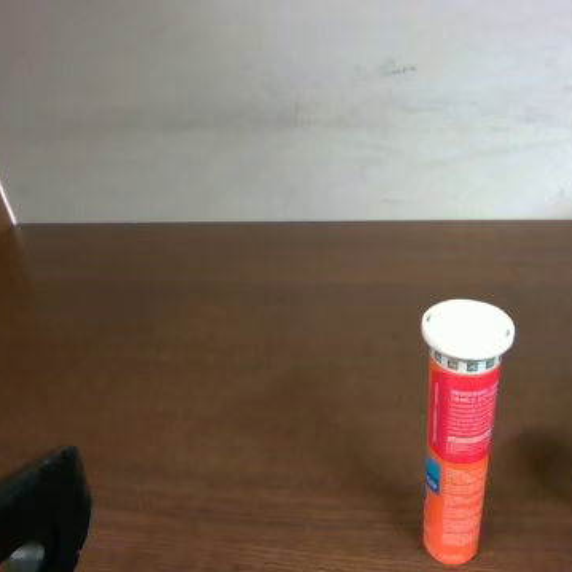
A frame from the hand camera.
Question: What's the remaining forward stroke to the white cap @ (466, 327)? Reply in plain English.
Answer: Around 0.092 m to go.

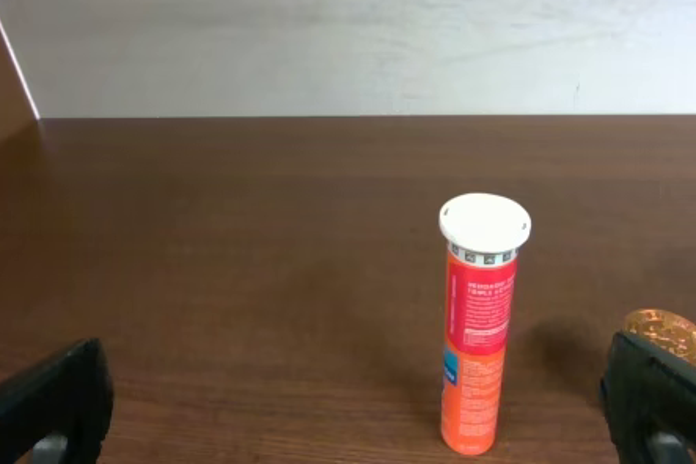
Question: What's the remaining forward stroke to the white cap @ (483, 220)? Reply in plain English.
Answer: Around 0.092 m to go.

